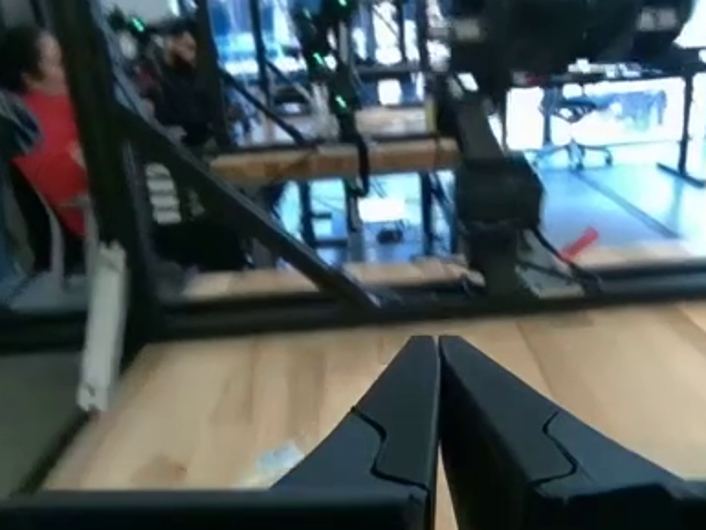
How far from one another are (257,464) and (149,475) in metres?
0.08

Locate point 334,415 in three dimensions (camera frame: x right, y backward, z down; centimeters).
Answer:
(-1.3, -46.5, 11.7)

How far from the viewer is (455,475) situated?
0.291 ft

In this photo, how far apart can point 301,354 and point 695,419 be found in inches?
12.93

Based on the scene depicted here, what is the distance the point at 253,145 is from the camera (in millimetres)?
1692

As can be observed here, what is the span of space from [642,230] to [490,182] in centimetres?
285.9

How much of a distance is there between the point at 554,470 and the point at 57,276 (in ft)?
7.52

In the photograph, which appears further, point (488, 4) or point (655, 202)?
point (655, 202)

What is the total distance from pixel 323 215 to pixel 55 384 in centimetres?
238.3

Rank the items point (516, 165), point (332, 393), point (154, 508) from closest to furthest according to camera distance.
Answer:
1. point (154, 508)
2. point (332, 393)
3. point (516, 165)

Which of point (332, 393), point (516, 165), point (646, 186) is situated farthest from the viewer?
point (646, 186)

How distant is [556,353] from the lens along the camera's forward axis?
20.34 inches

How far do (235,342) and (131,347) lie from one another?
0.10 metres

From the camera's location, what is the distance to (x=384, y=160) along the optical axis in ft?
5.12

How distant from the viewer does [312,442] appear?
1.424 ft

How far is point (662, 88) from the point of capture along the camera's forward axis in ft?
13.34

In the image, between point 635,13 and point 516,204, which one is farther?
point 516,204

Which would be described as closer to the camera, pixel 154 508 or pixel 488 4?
pixel 154 508

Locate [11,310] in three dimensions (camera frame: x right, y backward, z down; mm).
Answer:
(-365, -660, 49)

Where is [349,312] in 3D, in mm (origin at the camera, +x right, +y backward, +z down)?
(-3, -598, 47)

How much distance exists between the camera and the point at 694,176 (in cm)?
380.9

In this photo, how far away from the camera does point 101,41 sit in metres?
0.51

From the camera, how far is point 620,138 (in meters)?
4.21
